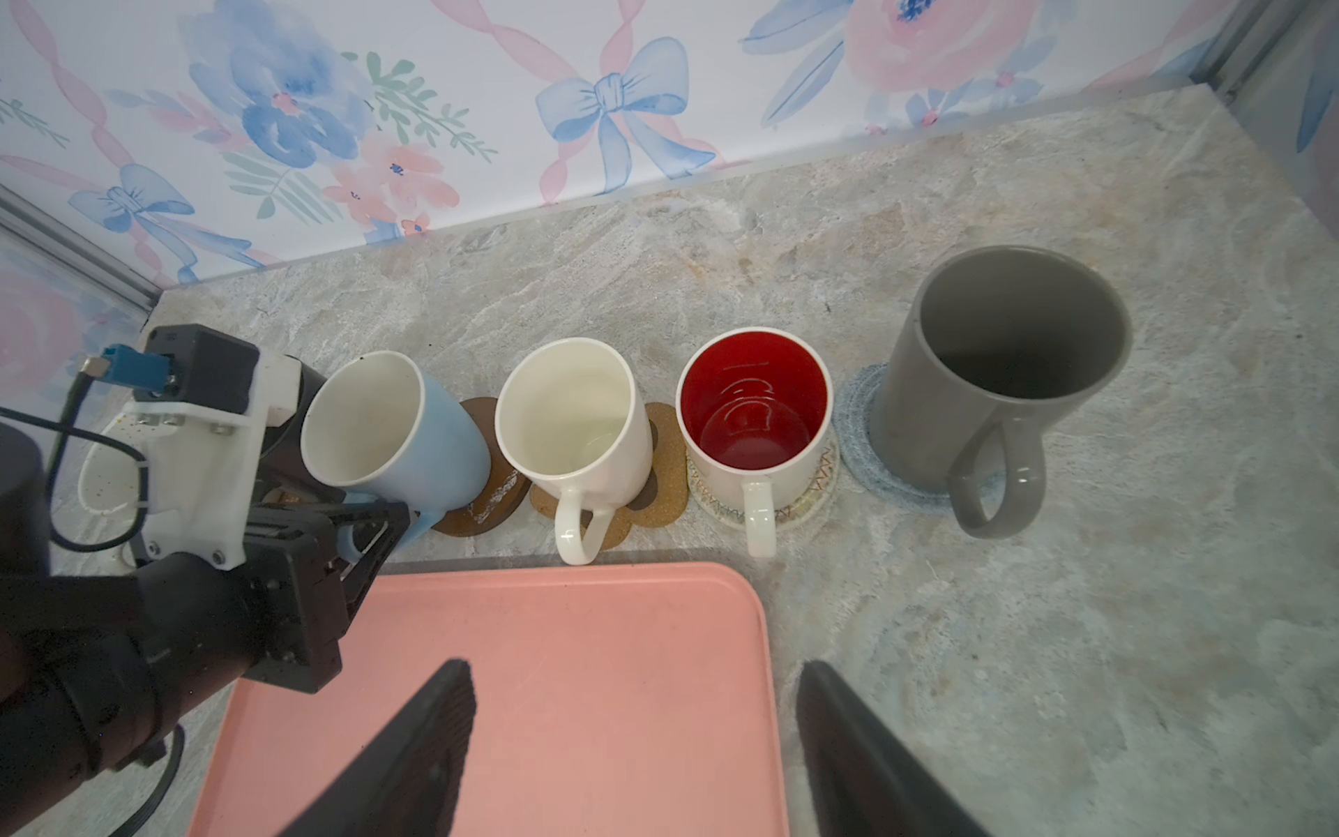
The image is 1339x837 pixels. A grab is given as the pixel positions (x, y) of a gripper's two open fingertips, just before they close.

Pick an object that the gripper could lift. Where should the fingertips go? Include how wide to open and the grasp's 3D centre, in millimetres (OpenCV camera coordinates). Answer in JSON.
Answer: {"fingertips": [[526, 494], [660, 422]], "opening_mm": 90, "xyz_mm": [-28, 22, 282]}

